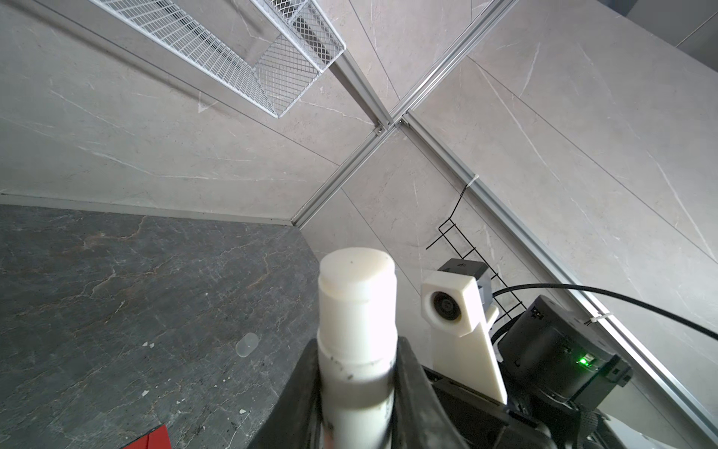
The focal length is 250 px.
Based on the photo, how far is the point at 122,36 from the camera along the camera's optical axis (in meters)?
0.287

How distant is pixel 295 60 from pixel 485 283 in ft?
1.140

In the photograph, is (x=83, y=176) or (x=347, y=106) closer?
(x=83, y=176)

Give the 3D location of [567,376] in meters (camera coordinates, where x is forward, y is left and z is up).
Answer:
(0.184, -0.154, -0.113)

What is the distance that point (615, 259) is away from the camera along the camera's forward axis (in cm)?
53.9

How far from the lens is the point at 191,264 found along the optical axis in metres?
0.439

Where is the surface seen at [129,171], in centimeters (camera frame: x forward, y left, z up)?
(40.0, 36.7, 6.1)

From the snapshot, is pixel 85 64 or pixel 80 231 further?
pixel 80 231

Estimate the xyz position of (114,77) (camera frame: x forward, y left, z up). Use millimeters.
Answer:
(308, 301, 156)

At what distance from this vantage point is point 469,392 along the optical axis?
0.168 m

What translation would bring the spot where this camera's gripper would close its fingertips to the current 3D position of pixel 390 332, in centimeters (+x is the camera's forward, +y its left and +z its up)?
(-2.1, -1.0, 1.8)

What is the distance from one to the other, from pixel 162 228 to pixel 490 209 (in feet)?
2.295

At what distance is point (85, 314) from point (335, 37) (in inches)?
17.07

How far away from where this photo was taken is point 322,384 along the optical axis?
76 millimetres

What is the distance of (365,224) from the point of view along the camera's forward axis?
0.779 m

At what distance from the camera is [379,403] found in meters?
0.074

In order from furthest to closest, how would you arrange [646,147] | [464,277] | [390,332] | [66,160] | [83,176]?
[646,147]
[83,176]
[66,160]
[464,277]
[390,332]

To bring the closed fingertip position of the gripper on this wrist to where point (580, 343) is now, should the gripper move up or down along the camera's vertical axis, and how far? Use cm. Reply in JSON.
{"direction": "down", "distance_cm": 3.8}

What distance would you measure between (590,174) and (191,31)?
0.777 meters

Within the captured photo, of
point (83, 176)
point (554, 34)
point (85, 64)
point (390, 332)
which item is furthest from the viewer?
point (554, 34)

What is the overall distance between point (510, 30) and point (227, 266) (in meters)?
0.873

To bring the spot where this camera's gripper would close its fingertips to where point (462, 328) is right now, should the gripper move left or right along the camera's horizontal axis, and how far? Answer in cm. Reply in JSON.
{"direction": "right", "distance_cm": 6.6}

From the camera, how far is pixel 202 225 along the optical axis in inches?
20.25

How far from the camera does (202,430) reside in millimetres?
303

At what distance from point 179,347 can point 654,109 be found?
38.30 inches

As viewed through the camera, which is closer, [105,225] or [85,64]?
[85,64]

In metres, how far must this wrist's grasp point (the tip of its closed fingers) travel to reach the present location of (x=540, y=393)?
0.185
